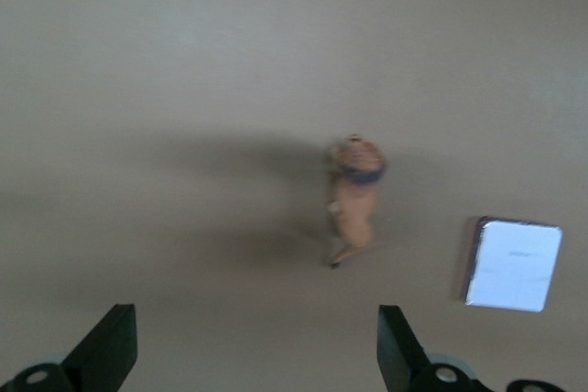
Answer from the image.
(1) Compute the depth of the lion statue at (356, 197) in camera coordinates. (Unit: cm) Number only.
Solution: 32.0
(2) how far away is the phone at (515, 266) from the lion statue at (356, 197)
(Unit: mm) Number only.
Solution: 192
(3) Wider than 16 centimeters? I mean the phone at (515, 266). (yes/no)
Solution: No
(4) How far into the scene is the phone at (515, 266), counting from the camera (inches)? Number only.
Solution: 15.3
